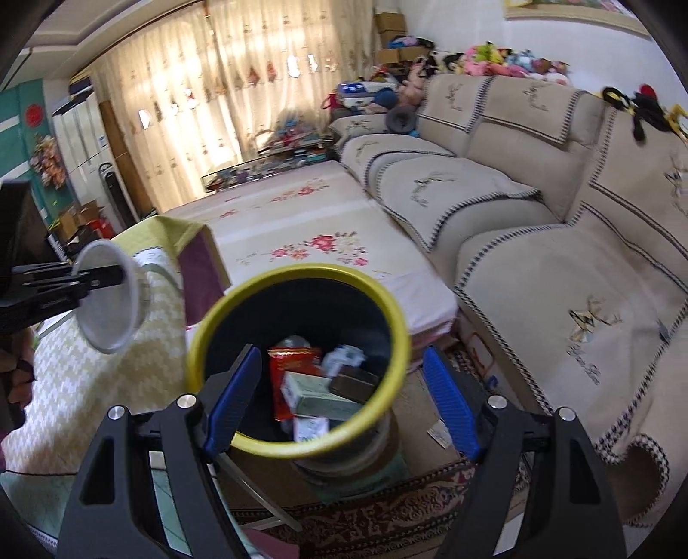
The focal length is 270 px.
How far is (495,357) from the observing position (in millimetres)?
663

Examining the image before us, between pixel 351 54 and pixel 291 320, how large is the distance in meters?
2.813

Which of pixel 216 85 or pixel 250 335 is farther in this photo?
pixel 216 85

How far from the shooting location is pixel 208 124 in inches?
83.30

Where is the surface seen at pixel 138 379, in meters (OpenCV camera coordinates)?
(-0.191, 0.092, 0.181)

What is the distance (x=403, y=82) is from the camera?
5.794ft

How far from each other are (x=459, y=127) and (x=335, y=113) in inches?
44.55

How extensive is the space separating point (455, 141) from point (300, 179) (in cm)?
121.2

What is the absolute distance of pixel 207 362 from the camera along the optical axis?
25.9 cm

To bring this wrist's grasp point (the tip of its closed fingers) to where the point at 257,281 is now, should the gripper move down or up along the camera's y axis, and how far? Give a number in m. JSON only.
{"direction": "up", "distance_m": 0.036}

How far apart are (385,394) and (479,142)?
1479 mm

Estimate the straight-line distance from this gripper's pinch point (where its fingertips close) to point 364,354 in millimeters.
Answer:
245

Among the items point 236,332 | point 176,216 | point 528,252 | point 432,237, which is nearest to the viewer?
point 236,332

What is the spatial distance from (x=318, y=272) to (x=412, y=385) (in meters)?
0.707

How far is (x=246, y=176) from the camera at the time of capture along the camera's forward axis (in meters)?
2.230

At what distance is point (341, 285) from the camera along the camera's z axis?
0.323 metres

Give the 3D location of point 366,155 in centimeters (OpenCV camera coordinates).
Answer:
(14.4, -74.3, 143.2)

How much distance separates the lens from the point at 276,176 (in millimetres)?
2193

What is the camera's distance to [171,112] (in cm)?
184.1

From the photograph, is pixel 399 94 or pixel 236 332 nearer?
pixel 236 332

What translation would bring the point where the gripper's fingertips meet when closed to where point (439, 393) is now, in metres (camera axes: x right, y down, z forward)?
(0.037, 0.008, -0.037)

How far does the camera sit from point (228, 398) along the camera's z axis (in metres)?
0.074

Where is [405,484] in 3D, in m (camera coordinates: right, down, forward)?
(0.190, 0.607, 0.600)

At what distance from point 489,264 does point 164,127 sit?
2.972 meters

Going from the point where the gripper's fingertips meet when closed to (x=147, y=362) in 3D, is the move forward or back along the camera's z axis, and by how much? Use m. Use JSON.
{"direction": "forward", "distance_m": 0.073}

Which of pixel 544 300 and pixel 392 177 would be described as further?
pixel 392 177

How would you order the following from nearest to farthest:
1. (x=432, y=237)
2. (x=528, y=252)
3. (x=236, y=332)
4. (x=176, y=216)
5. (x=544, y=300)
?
(x=236, y=332) → (x=544, y=300) → (x=528, y=252) → (x=432, y=237) → (x=176, y=216)
